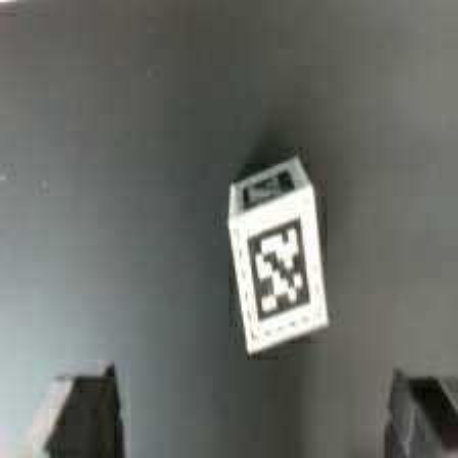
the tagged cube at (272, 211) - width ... 3.1cm
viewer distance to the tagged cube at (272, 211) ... 11.4cm
